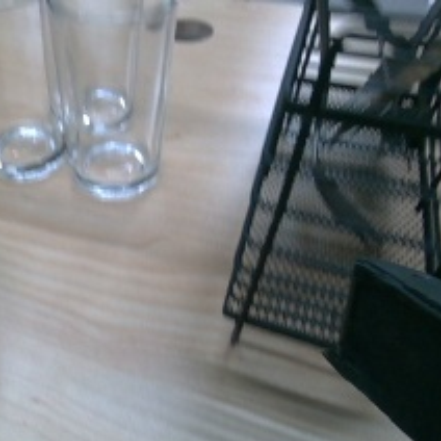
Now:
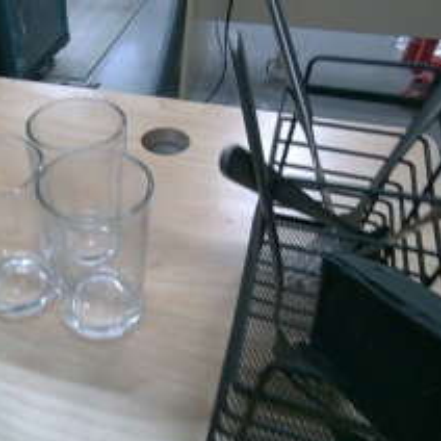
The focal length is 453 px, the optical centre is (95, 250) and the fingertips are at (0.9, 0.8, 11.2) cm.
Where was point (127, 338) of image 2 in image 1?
[142, 200]
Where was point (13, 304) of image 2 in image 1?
[19, 169]
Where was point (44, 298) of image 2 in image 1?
[53, 164]
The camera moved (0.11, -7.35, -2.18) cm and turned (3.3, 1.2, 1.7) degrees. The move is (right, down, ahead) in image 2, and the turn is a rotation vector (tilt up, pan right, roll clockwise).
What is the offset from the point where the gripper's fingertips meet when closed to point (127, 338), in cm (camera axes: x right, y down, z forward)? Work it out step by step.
Match in image 1: (142, 200)
Lens distortion: small
With the camera's turn undone = (142, 200) rotated by (-3.3, -1.2, -1.7) degrees = (131, 225)
Disparity in y = 225 - 338 = -113 px
Pixels from centre = 225 - 250 = -25 px
Depth = (focal length * move down - pixels from centre * move ahead) / disparity = (453 * (-7.35) - (-25) * (-2.18)) / (-113) = (-3329.55 - 54.5) / (-113) = -3384.05 / (-113) = 29.9 cm
Right of the camera = (x - centre x) * depth / focal length = (127 - 95) * 29.9 / 453 = 2.1 cm
Down from the camera = (y - centre y) * depth / focal length = (338 - 250) * 29.9 / 453 = 5.8 cm
Offset = (right, down, depth) - fingertips = (2.1, 5.8, 29.9) - (0.9, 0.8, 11.2) = (1.2, 5.0, 18.7) cm
Between the fingers? no
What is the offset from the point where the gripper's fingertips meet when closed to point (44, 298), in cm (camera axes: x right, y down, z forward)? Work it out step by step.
Match in image 1: (53, 164)
Lens distortion: small
With the camera's turn undone = (53, 164) rotated by (-3.3, -1.2, -1.7) degrees = (42, 192)
Disparity in y = 192 - 298 = -106 px
Pixels from centre = 192 - 250 = -58 px
Depth = (focal length * move down - pixels from centre * move ahead) / disparity = (453 * (-7.35) - (-58) * (-2.18)) / (-106) = (-3329.55 - 126.44) / (-106) = -3455.99 / (-106) = 32.6 cm
Right of the camera = (x - centre x) * depth / focal length = (44 - 95) * 32.6 / 453 = -3.7 cm
Down from the camera = (y - centre y) * depth / focal length = (298 - 250) * 32.6 / 453 = 3.5 cm
Offset = (right, down, depth) - fingertips = (-3.7, 3.5, 32.6) - (0.9, 0.8, 11.2) = (-4.6, 2.7, 21.4) cm
Between the fingers? no
